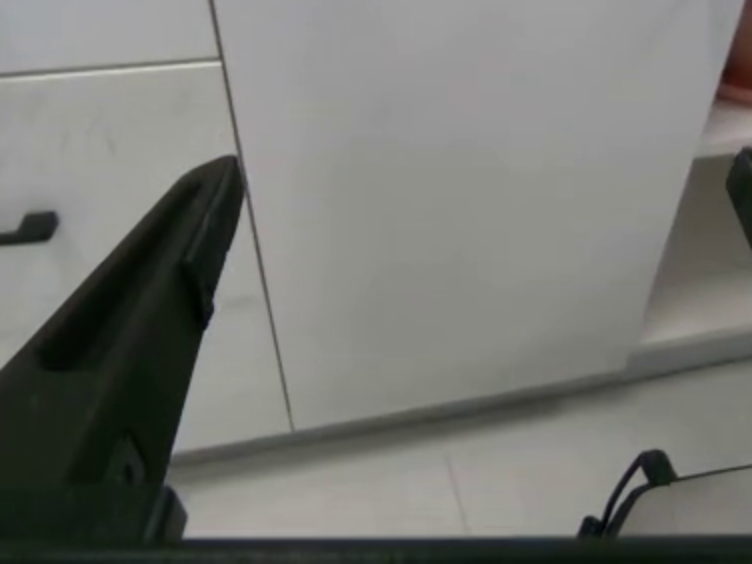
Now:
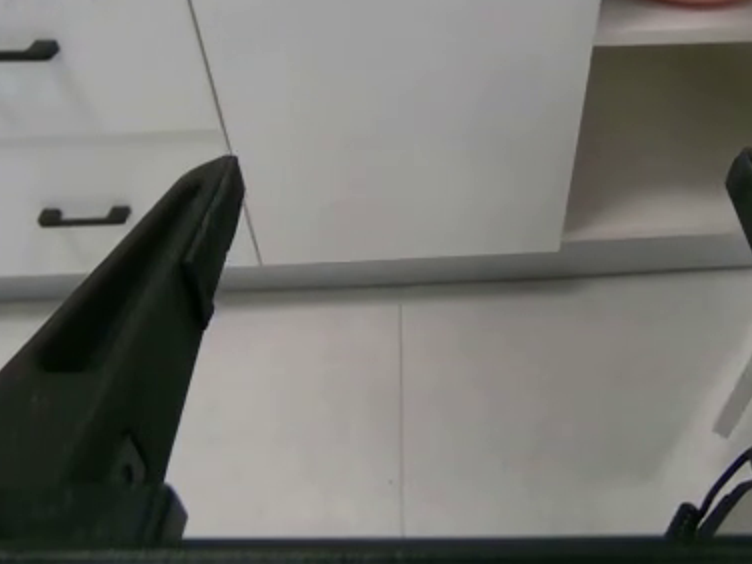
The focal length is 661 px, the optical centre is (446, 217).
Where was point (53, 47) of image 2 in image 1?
[50, 221]
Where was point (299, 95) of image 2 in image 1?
[367, 244]
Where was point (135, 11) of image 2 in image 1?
[168, 168]
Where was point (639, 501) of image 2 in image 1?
out of view
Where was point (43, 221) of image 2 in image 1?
hidden
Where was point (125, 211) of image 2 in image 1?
hidden
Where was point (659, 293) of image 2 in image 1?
[716, 390]
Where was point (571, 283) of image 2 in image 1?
[625, 390]
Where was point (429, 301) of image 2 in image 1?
[481, 434]
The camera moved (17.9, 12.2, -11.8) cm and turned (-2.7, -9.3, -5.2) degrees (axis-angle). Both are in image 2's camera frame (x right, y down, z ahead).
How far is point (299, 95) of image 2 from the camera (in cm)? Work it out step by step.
Match in image 1: (367, 244)
Lens distortion: small
With the camera's turn undone = (367, 244) rotated by (2.7, 9.3, 5.2) degrees = (474, 210)
Disparity in x = 474 - 299 = 175 px
Pixels from centre = 474 - 446 = 28 px
Depth = (focal length * move right - pixels from centre * move ahead) / disparity = (661 * 17.9 - 28 * (-11.8)) / 175 = (11831.9 - (-330.4)) / 175 = 12162.3 / 175 = 69.5 cm
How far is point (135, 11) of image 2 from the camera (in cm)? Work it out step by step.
Match in image 1: (168, 168)
Lens distortion: small
With the camera's turn undone = (168, 168) rotated by (2.7, 9.3, 5.2) degrees = (293, 121)
Disparity in x = 293 - 135 = 158 px
Pixels from centre = 293 - 446 = -153 px
Depth = (focal length * move right - pixels from centre * move ahead) / disparity = (661 * 17.9 - (-153) * (-11.8)) / 158 = (11831.9 - 1805.4) / 158 = 10026.5 / 158 = 63.5 cm
